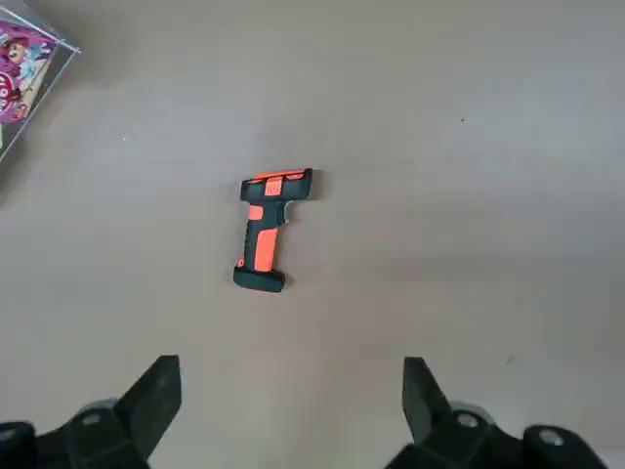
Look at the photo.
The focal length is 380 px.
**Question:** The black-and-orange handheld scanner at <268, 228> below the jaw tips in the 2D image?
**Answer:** no

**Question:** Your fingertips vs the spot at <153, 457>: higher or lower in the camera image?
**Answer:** higher

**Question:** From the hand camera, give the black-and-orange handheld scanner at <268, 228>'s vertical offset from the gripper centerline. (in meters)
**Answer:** up 0.017 meters

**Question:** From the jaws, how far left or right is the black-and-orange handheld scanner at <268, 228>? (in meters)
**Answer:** left 0.066 meters

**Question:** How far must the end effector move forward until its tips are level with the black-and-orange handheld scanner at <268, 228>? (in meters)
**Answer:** 0.405 meters

